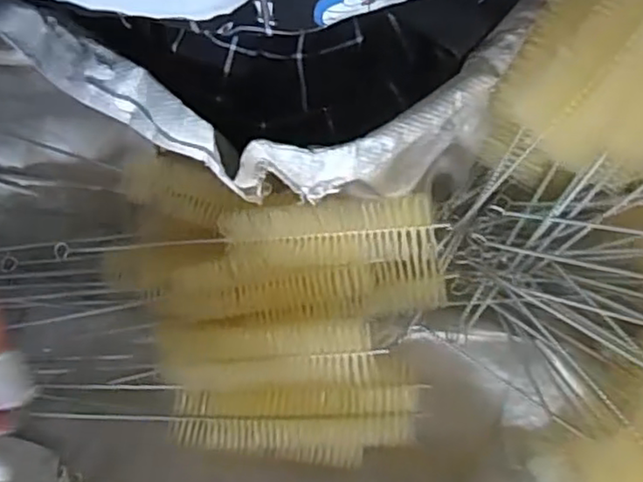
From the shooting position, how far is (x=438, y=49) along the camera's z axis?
1.190 feet

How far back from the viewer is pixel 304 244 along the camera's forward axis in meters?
0.367

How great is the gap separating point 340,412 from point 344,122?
0.164 metres

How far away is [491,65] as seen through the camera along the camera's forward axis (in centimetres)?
35.0

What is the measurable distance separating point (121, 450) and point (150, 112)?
0.208 meters

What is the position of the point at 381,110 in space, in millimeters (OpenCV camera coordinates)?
(31, -74, 366)

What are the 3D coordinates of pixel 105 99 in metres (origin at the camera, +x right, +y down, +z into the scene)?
(-0.127, -0.084, 0.365)

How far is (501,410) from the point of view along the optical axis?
17.12 inches

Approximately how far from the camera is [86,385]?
0.400 metres

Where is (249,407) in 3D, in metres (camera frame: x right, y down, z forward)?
(-0.044, 0.094, 0.390)

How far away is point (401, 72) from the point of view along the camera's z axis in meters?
0.359

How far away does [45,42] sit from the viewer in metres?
0.367

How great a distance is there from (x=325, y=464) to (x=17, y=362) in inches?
7.67

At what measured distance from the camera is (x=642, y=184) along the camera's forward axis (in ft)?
1.118

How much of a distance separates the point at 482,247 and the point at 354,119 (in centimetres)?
11.6

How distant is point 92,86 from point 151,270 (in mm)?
115

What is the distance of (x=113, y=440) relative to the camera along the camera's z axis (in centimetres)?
40.9

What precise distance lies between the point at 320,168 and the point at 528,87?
0.115 metres
